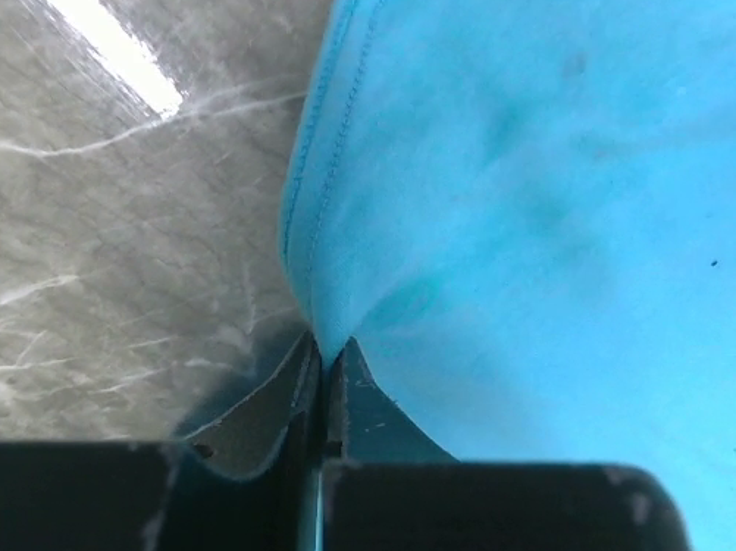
**Question:** what is distance between the surface at (385, 234) and the surface at (460, 41)
A: 6.1 cm
B: 0.7 cm
C: 1.4 cm
D: 2.9 cm
**Answer:** A

**Question:** What's the as-the-crow-flies distance from the surface at (357, 131) to the surface at (194, 246)?
A: 6.1 cm
B: 3.1 cm
**Answer:** A

**Question:** Who is nearer to the camera, the surface at (385, 234) or the surface at (460, 41)?
A: the surface at (460, 41)
B: the surface at (385, 234)
**Answer:** A

**Question:** How far away does the surface at (194, 246) sit from the point where this was shot?
A: 8.5 cm
B: 36.5 cm
C: 17.6 cm
**Answer:** C

**Question:** Camera-to-surface at (357, 131) range?
A: 11.6 cm
B: 16.8 cm
**Answer:** B

**Question:** Can you tell how far the surface at (235, 27) is from the camera?
A: 3.9 cm
B: 9.5 cm
C: 14.9 cm
D: 6.1 cm
**Answer:** C

**Question:** So how far away from us is the surface at (366, 119) in this picture?
A: 24.1 cm
B: 34.9 cm
C: 16.7 cm
**Answer:** C

